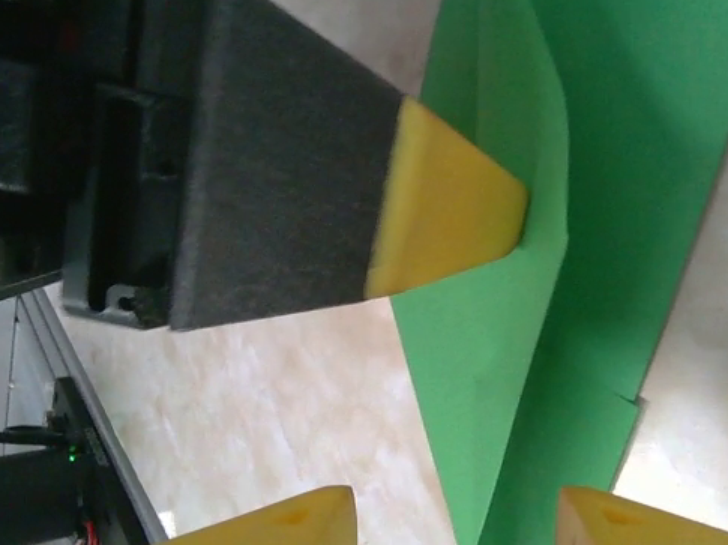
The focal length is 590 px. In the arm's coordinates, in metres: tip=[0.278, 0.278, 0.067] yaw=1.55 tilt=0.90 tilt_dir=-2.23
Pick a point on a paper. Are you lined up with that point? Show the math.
Paper: pixel (601, 50)
Going straight down, the gripper lands at: (632, 456)
Gap right in the picture ≈ -0.004 m
Gap up in the picture ≈ 0.093 m
Picture right, in the arm's axes = (cos(yaw), sin(yaw)) = (cos(1.55), sin(1.55)) = (0.021, 1.000)
Picture up, in the arm's axes = (-sin(yaw), cos(yaw)) = (-1.000, 0.021)
Move = gap right × picture right + gap up × picture up = -0.004 × (0.021, 1.000) + 0.093 × (-1.000, 0.021) = (-0.093, -0.002) m
Goal = tip + move = (0.278, 0.278) + (-0.093, -0.002) = (0.185, 0.276) m
Length of the move = √((-0.093)² + (-0.002)²) = 0.093 m
Lined up (within 0.02 m)? 0.093 ≥ 0.02, so no
